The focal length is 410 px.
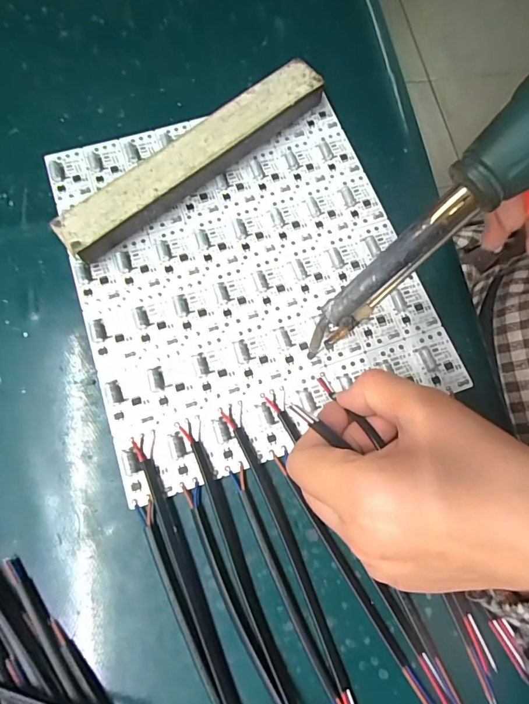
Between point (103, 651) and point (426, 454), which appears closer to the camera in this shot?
point (426, 454)

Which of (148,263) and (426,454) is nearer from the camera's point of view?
(426,454)

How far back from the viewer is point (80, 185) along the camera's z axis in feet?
0.901

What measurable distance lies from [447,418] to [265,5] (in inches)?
13.98

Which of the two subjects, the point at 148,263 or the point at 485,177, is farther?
the point at 148,263

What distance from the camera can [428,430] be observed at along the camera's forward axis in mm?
170

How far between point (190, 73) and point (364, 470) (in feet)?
1.020

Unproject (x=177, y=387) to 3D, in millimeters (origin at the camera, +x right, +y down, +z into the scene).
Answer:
(-51, 20, 236)

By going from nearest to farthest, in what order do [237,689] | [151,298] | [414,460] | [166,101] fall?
1. [414,460]
2. [237,689]
3. [151,298]
4. [166,101]

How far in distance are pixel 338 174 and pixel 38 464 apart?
262mm

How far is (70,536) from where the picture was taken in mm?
213

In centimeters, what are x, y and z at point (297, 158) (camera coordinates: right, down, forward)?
(2.3, -13.6, 28.5)

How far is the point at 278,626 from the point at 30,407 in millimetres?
177

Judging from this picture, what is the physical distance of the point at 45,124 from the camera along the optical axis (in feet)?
0.945

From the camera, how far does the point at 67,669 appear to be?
0.195 metres

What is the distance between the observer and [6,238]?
0.861ft

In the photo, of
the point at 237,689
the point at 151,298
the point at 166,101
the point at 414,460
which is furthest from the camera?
the point at 166,101

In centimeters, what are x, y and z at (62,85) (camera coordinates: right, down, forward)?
(-14.9, -19.6, 30.0)

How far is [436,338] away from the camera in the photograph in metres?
0.249

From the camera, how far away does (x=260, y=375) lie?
240mm

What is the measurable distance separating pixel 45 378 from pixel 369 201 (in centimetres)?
23.4

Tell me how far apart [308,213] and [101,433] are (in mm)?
190

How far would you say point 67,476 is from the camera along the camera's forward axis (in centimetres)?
22.2
